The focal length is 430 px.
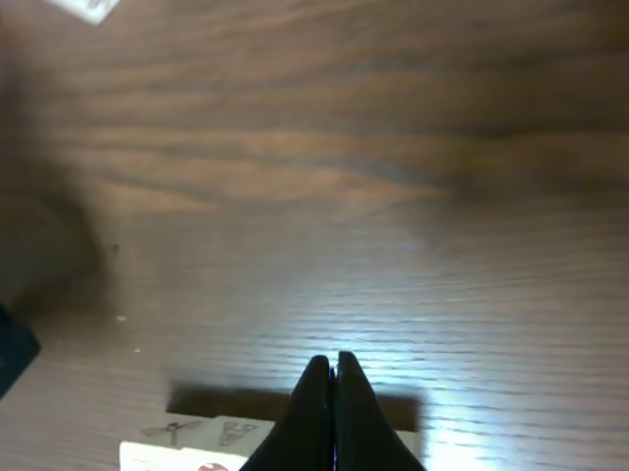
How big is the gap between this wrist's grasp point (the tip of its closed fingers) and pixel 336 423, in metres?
0.03

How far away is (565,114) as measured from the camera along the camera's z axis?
0.488ft

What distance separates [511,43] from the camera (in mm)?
154

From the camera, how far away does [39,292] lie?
0.23 meters

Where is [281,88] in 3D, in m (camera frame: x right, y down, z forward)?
(-0.014, -0.063, 0.183)

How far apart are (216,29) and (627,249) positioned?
0.615ft

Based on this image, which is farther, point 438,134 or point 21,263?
point 21,263

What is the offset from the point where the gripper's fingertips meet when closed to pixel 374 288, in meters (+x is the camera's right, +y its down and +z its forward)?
(0.022, -0.013, 0.078)

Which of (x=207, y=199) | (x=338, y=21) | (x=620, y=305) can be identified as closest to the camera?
(x=620, y=305)

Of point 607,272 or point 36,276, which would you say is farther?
point 36,276

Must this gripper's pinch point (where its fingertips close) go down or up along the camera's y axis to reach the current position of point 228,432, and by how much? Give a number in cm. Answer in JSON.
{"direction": "down", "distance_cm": 4.8}

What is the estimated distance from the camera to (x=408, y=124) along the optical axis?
0.17 m

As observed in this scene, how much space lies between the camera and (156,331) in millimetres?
207

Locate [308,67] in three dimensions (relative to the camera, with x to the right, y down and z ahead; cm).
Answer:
(-0.2, -7.1, 17.8)

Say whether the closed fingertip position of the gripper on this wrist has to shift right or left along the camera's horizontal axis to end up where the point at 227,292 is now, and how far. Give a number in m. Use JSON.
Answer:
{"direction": "left", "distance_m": 0.042}

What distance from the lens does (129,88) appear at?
0.21m

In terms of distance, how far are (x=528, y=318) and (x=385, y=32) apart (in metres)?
0.12

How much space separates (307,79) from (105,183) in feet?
0.38

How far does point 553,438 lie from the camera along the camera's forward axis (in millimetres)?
154

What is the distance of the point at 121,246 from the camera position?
0.694 feet

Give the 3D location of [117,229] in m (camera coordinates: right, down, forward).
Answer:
(-0.097, -0.003, 0.212)

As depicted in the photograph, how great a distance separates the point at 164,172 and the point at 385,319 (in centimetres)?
12.3

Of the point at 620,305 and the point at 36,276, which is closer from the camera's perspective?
the point at 620,305

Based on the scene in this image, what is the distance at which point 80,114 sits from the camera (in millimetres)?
217

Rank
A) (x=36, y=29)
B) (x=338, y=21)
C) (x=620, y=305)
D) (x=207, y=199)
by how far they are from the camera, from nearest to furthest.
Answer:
(x=620, y=305), (x=338, y=21), (x=207, y=199), (x=36, y=29)

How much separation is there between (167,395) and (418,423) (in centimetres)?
11.9

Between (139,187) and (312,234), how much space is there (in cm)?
9.1
